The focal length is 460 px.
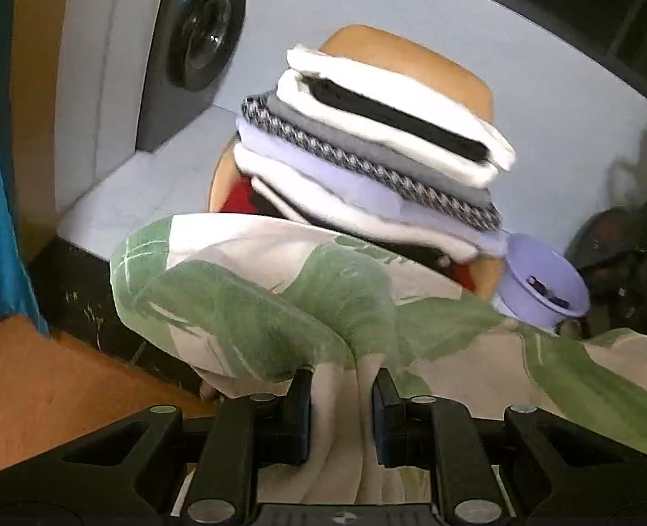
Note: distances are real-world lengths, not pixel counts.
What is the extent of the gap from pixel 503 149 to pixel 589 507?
738mm

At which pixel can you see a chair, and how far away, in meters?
[401,49], 0.903 meters

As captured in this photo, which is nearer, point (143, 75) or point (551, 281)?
point (143, 75)

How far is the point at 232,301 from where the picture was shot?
151mm

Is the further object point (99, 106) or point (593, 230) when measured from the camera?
point (593, 230)

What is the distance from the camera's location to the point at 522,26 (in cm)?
149.0

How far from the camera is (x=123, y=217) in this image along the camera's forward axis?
1315 mm

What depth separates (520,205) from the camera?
1995 mm

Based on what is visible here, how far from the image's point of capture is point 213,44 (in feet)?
5.141

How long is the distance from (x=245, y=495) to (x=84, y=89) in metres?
1.299

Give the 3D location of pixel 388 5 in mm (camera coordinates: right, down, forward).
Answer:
(240, -989, 1546)

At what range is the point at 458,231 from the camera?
709mm

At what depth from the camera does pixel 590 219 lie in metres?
1.906

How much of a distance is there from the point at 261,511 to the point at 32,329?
1127mm

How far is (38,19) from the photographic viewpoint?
69.1 centimetres

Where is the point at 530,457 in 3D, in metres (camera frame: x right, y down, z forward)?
(0.038, 0.036, 0.073)

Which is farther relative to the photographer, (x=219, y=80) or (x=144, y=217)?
(x=219, y=80)

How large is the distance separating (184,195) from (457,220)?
1.042 m
